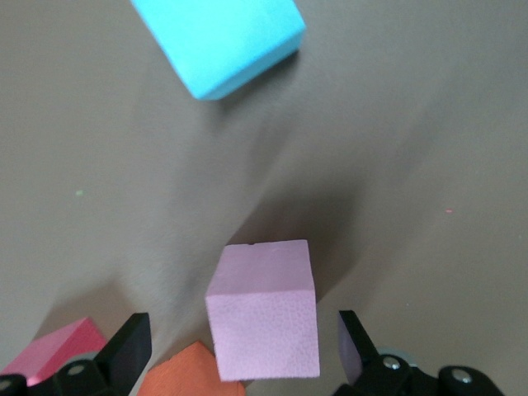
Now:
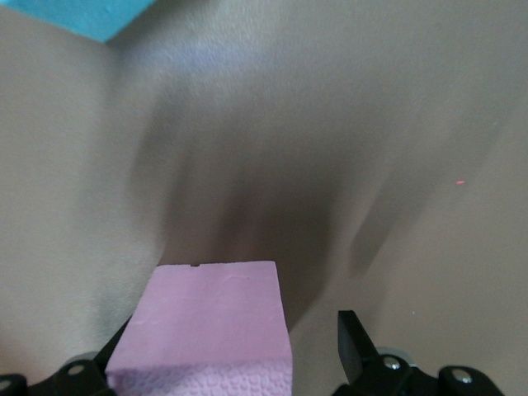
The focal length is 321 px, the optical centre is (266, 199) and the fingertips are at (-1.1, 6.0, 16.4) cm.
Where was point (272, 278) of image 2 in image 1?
[304, 249]
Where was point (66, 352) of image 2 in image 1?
[164, 305]
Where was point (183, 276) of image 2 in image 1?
[244, 250]
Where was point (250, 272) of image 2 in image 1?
[289, 246]
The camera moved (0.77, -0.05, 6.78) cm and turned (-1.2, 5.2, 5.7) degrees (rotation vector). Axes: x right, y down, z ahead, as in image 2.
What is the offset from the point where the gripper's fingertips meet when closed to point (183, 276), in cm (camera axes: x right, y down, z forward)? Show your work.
Match in image 1: (244, 250)
Lens distortion: small
Without the rotation = (244, 250) rotated by (1.2, -5.2, -5.7) degrees = (220, 247)
Shift in x = 220 - 183 = 37 px
Pixels from centre = 220 - 266 = -46 px
Depth = (focal length · move right - pixels from centre · move ahead) / shift = (321 · 0.77 - (-46) · 6.78) / 37 = (247.17 - (-311.88)) / 37 = 559.05 / 37 = 15.1 cm
Right of the camera = (x - centre x) · depth / focal length = (183 - 266) · 15.1 / 321 = -3.9 cm
Down from the camera = (y - centre y) · depth / focal length = (276 - 199) · 15.1 / 321 = 3.6 cm
Offset = (right, down, depth) - fingertips = (-3.9, 3.6, 15.1) - (-1.1, 6.0, 16.4) = (-2.8, -2.4, -1.3) cm
Between the fingers? no
